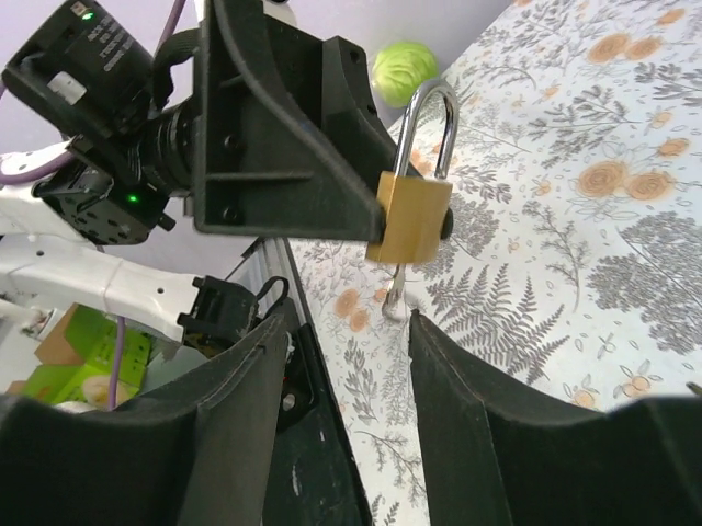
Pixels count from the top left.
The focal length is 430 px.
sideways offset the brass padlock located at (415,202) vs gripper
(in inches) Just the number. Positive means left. -0.9
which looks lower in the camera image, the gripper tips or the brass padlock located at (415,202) the gripper tips
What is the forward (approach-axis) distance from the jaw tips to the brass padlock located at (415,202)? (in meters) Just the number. 0.031
